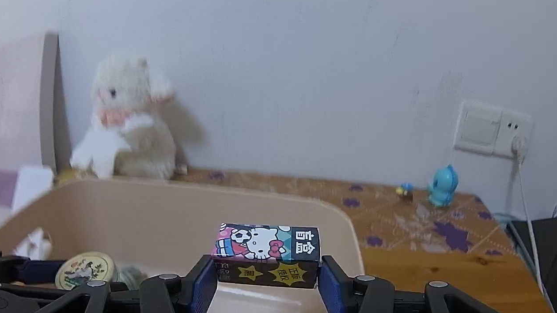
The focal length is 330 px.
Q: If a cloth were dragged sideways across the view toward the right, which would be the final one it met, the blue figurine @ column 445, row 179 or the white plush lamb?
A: The blue figurine
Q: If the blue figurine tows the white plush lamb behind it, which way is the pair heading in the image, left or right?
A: Right
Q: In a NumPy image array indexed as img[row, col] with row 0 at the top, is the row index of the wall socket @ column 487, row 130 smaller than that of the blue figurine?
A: Yes
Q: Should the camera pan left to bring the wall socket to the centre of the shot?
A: No
